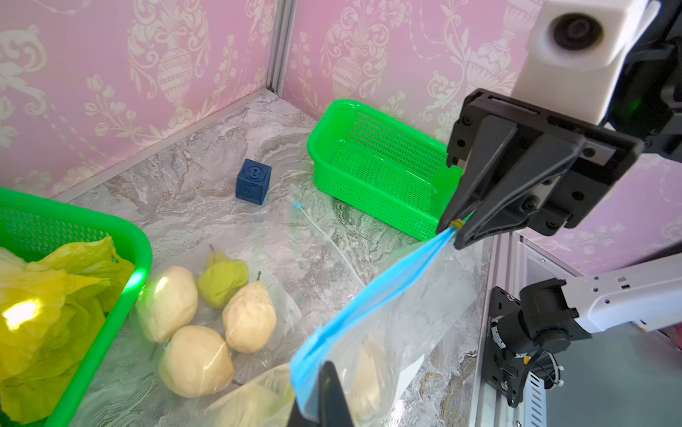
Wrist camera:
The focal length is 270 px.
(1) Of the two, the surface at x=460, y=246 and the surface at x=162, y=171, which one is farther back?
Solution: the surface at x=162, y=171
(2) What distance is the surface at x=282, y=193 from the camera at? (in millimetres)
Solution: 569 mm
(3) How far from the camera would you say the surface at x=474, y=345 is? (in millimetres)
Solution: 514 mm
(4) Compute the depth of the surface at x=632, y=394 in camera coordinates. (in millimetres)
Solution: 571 mm
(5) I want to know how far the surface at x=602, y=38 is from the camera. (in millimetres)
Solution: 136 mm
